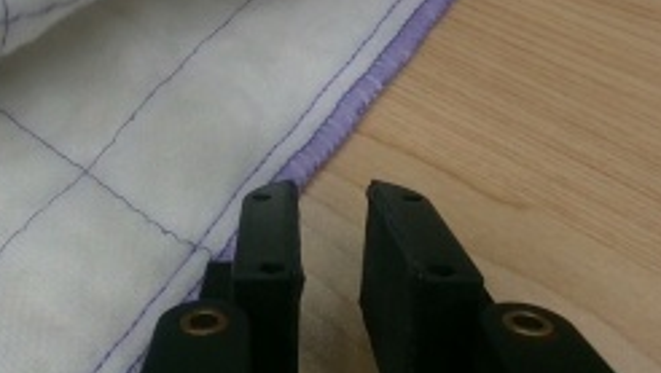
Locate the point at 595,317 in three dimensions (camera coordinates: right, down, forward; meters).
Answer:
(0.054, 0.027, 0.126)

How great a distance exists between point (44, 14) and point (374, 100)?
0.081 metres

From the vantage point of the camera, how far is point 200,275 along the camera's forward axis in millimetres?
120

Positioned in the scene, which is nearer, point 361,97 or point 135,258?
point 135,258

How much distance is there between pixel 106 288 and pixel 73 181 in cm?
2.8

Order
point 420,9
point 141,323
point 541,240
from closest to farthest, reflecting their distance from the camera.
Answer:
point 141,323 → point 541,240 → point 420,9

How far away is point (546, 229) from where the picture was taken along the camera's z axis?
136 millimetres

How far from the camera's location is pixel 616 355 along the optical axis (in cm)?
12.2

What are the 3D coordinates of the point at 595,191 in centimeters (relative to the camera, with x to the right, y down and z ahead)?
(6.1, 0.1, 14.2)

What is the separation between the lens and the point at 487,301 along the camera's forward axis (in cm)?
7.5

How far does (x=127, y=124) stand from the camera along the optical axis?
138 mm

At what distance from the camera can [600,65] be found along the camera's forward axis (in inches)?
6.45

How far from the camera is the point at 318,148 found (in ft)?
0.458

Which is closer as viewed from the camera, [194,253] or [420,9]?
[194,253]

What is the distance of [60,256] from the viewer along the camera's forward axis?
4.70 inches

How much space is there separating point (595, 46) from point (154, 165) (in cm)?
12.2

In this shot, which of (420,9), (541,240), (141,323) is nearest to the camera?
(141,323)

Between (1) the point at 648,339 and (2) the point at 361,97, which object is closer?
(1) the point at 648,339

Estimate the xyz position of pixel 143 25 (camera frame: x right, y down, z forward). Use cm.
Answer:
(-5.0, -4.3, 15.5)

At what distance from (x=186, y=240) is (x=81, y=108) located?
0.151ft

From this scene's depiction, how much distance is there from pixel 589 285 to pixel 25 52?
147 millimetres

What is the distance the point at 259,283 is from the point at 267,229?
0.013 metres

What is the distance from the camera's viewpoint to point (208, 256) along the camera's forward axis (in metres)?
0.123
